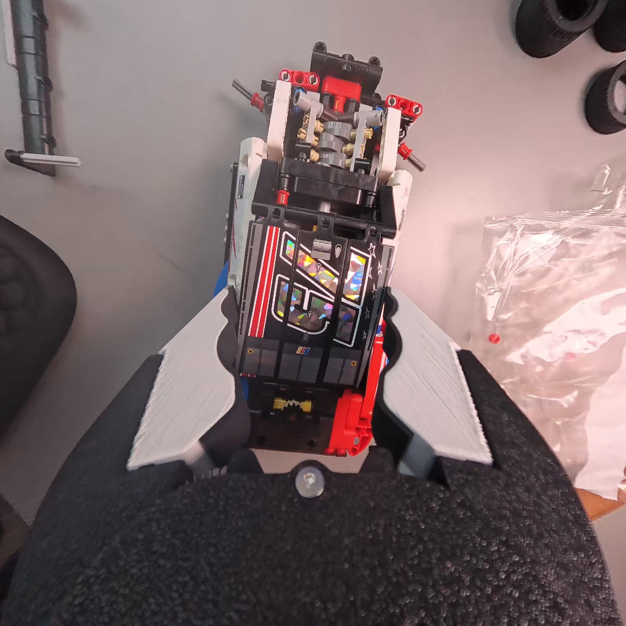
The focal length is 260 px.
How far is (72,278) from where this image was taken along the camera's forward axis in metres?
0.183

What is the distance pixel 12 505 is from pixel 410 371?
327 millimetres

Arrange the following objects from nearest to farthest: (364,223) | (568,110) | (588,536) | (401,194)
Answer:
(588,536), (364,223), (401,194), (568,110)

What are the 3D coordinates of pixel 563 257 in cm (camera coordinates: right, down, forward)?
(17.7, -3.9, 18.5)

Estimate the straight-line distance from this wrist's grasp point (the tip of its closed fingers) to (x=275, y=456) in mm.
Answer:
156

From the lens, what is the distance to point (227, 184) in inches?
7.19

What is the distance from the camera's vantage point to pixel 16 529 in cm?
26.1

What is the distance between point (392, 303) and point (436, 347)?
34 millimetres

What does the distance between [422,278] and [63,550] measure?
0.218 m

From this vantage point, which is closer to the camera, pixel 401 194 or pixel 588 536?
pixel 588 536

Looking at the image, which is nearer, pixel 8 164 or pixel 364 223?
pixel 364 223

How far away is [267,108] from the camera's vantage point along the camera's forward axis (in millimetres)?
157

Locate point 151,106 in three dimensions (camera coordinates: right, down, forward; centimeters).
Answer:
(-10.5, -13.4, 17.0)

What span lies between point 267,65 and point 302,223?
127 mm

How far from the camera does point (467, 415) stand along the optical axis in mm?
69

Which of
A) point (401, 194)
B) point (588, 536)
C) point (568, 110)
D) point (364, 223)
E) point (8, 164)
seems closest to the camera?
point (588, 536)

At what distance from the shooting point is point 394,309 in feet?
0.376

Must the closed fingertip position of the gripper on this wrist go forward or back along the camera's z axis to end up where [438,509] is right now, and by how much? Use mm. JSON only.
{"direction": "back", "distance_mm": 105}

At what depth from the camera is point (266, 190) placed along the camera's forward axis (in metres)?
0.128

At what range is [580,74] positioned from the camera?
0.190 m

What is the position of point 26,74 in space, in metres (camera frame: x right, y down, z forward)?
(-0.174, -0.145, 0.160)

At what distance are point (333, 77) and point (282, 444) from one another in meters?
0.221

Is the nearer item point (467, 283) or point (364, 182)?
point (364, 182)

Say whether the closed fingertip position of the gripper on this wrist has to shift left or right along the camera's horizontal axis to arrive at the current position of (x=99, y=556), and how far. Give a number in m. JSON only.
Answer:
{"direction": "left", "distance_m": 0.036}

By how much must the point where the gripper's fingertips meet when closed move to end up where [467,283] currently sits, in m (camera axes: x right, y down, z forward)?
(0.124, -0.009, 0.058)

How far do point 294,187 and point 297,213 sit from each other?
0.073 feet

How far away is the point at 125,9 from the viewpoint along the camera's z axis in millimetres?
160
